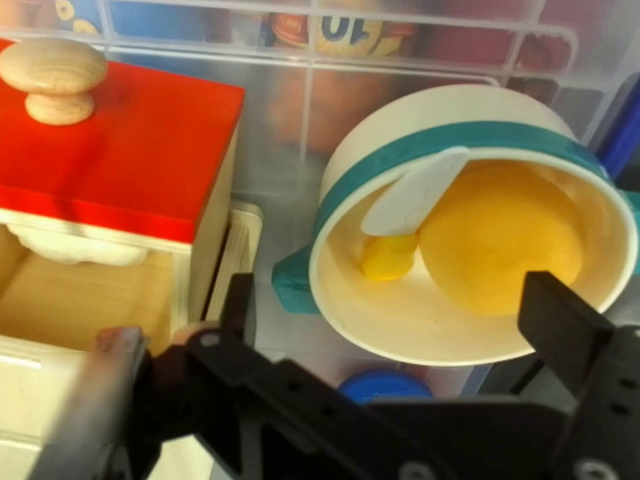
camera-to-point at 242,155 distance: 0.241 meters
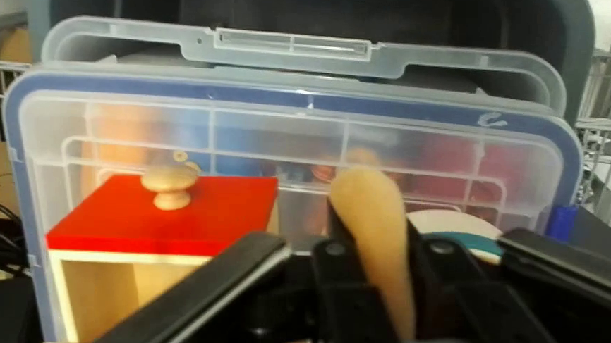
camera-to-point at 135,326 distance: 0.097 meters
